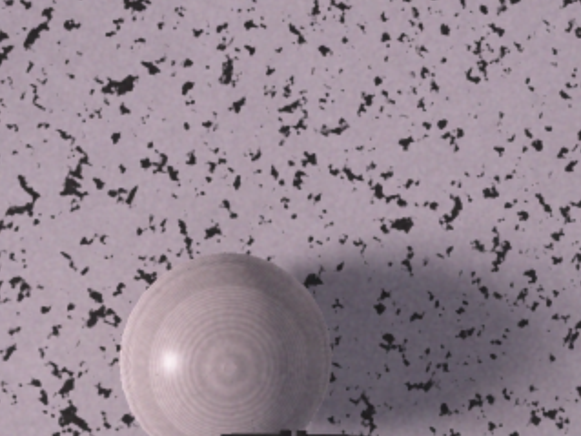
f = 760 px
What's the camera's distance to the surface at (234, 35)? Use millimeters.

237 millimeters

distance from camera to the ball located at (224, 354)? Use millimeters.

173 millimeters

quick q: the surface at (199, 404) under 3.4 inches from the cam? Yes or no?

no

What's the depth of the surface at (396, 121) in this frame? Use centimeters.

24.0 centimeters

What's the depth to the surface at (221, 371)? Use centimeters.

17.2 centimeters

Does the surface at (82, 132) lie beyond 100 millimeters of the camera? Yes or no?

yes

